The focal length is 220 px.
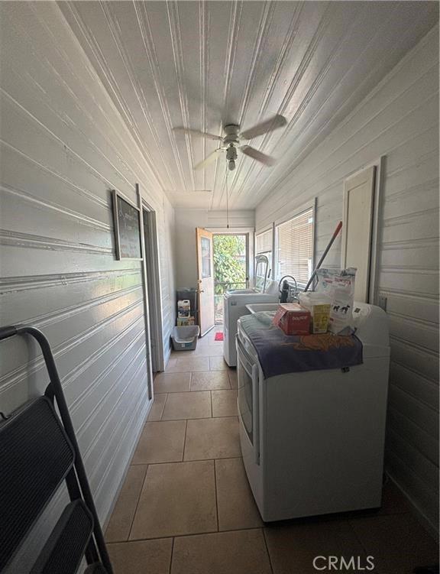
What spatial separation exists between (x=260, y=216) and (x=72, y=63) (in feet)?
11.9

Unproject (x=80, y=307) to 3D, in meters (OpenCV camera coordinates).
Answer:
(-0.67, 0.10, 1.07)

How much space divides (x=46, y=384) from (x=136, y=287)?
1185 mm

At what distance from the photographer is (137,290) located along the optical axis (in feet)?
6.65

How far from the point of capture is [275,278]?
145 inches

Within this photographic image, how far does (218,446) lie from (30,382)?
1.46 meters

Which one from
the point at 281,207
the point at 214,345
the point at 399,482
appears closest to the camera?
the point at 399,482

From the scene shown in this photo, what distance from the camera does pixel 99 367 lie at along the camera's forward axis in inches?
48.9

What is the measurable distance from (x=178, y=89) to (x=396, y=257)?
5.46 feet

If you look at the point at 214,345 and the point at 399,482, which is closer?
the point at 399,482

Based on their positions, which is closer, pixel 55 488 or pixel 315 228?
pixel 55 488

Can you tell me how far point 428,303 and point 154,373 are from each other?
2.81m

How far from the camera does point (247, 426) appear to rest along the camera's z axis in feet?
4.54

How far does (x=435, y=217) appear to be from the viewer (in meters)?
1.09

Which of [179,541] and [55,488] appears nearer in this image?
[55,488]

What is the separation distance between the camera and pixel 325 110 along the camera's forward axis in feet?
5.24

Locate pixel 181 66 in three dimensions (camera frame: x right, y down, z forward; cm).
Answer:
(-21, -119, 121)

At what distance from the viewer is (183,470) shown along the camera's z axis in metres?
1.53

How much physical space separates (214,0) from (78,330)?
59.3 inches

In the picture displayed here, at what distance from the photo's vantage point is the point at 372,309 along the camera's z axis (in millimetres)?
1198

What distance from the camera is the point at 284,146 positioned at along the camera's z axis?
6.91 ft

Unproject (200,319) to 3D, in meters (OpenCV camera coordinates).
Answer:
(-0.37, 0.60, 4.19)

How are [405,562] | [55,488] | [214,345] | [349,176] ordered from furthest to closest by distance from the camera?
[214,345], [349,176], [405,562], [55,488]
